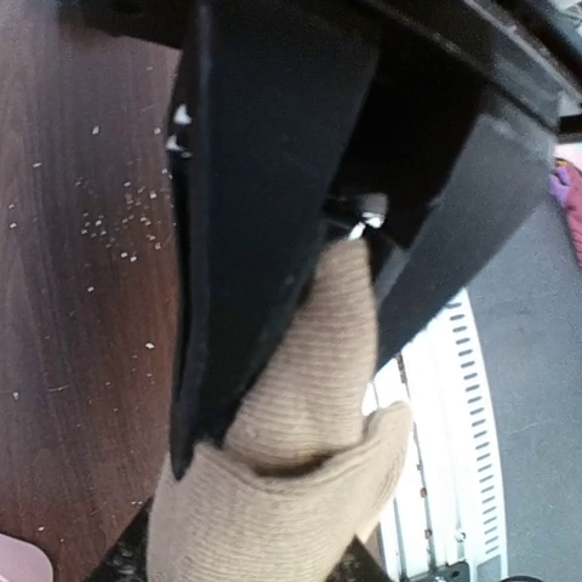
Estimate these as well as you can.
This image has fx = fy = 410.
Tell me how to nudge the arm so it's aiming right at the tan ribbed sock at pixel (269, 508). Needs 0.2 inches right and 1.3 inches up to point at the tan ribbed sock at pixel (269, 508).
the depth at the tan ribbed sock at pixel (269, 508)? Approximately 2.3 inches.
